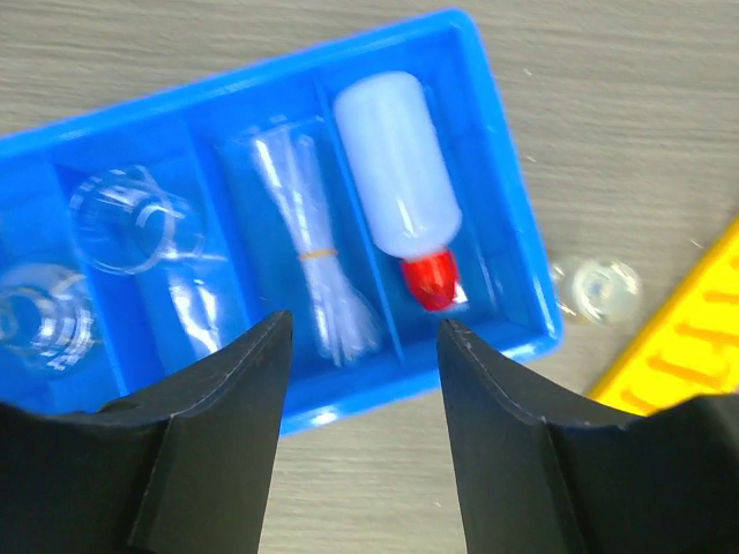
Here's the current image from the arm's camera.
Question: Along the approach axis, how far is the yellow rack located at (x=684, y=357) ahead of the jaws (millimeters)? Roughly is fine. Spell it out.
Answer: eighty-four millimetres

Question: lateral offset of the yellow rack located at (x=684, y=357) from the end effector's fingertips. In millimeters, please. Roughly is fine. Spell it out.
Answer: right: two hundred thirty-two millimetres

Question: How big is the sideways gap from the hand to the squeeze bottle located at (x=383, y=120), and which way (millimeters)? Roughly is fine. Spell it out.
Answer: right: ten millimetres

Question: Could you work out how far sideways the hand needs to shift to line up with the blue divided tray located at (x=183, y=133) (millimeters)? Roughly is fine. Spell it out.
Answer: left: one hundred twelve millimetres

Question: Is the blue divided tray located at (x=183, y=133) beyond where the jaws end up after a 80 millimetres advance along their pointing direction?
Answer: yep

